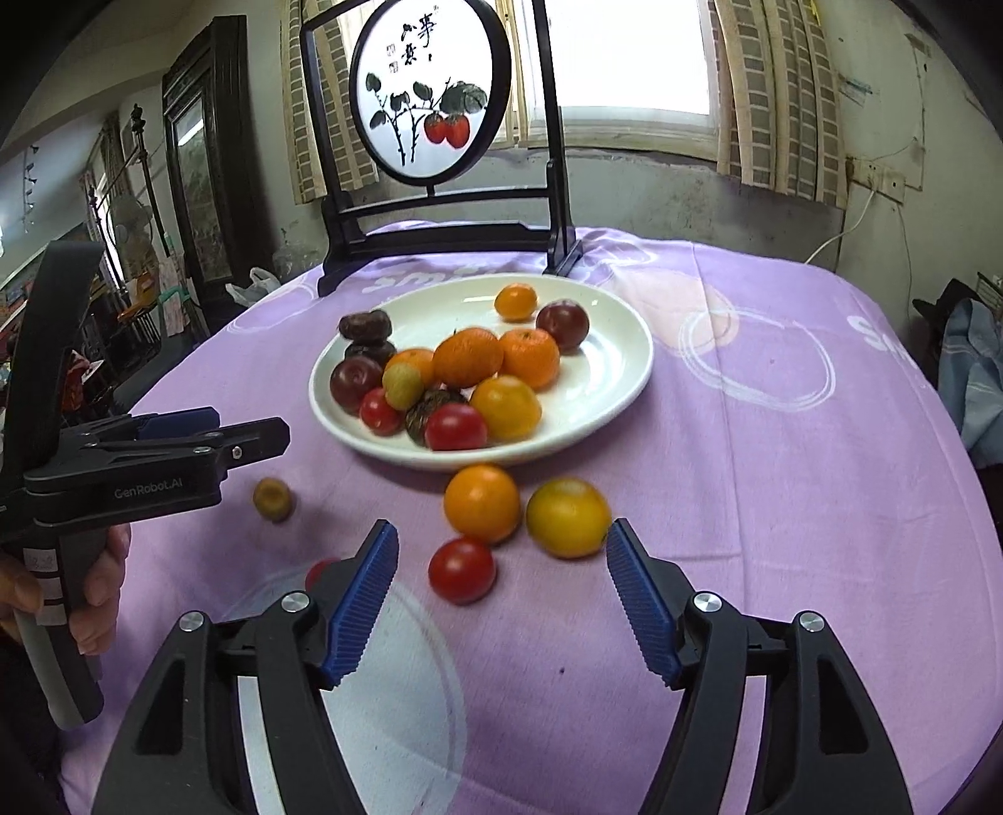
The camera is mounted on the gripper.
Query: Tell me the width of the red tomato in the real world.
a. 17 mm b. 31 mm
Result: b
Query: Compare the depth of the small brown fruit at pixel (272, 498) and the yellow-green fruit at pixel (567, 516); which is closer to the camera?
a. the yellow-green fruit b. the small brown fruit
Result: a
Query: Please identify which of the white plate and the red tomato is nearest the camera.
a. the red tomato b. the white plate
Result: a
